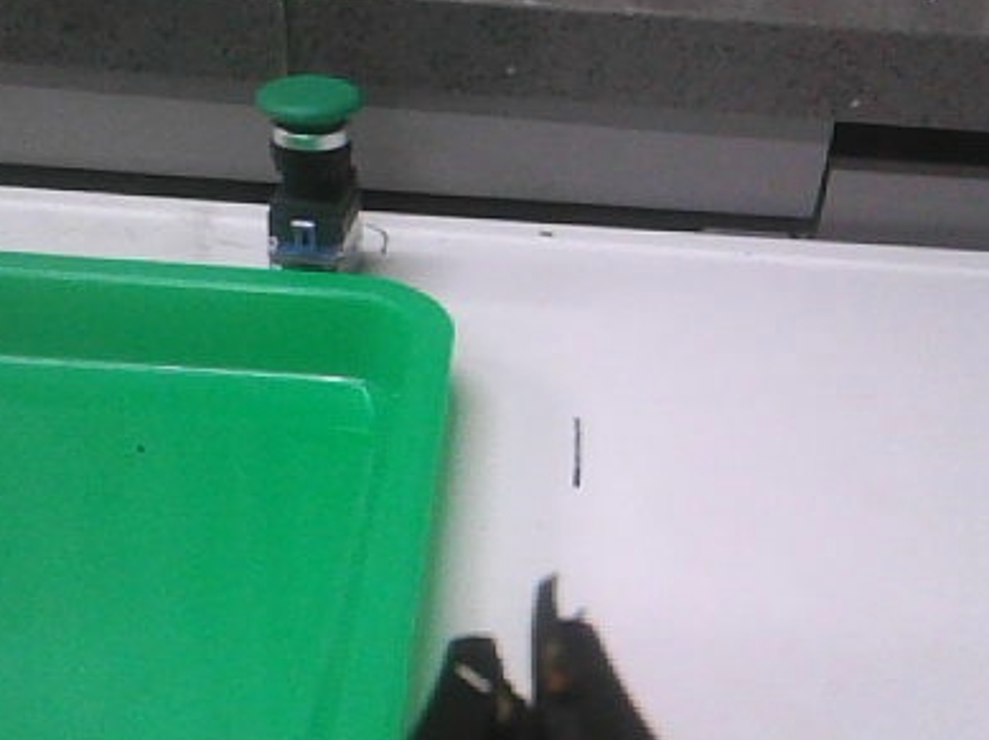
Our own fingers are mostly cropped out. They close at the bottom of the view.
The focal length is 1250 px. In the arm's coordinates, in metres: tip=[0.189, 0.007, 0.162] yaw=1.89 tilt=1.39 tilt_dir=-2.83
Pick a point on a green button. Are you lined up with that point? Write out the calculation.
Green button: pixel (303, 102)
Where the gripper would land if it went straight down: below the picture
Offset right in the picture ≈ -0.074 m
Offset up in the picture ≈ 0.351 m
Picture right, in the arm's axes = (cos(yaw), sin(yaw)) = (cos(1.89), sin(1.89)) = (-0.314, 0.949)
Picture up, in the arm's axes = (-sin(yaw), cos(yaw)) = (-0.949, -0.314)
Move = offset right × picture right + offset up × picture up = -0.074 × (-0.314, 0.949) + 0.351 × (-0.949, -0.314) = (-0.310, -0.180) m
Goal = tip + move = (0.189, 0.007) + (-0.310, -0.180) = (-0.121, -0.173) m
Distance to move = √((-0.310)² + (-0.180)²) = 0.358 m
Lined up (within 0.02 m)? 0.358 ≥ 0.02, so no
